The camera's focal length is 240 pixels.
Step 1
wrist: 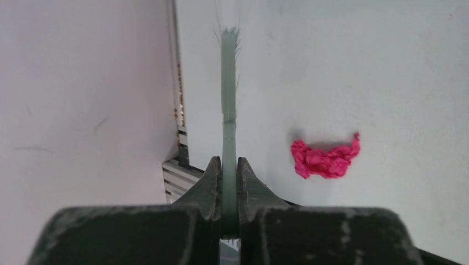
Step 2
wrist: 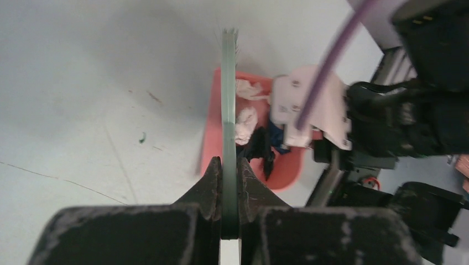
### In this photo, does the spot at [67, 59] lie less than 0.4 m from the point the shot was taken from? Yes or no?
yes

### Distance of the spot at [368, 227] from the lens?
0.032 m

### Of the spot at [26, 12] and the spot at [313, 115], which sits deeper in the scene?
the spot at [26, 12]

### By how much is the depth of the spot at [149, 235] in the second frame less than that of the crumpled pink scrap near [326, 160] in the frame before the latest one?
0.263 m

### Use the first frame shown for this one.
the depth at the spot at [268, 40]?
0.310 m

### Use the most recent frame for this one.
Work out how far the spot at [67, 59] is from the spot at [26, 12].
0.046 m

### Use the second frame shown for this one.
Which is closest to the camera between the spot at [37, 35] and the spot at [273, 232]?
the spot at [273, 232]

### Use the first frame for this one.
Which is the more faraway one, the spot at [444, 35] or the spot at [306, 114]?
the spot at [306, 114]

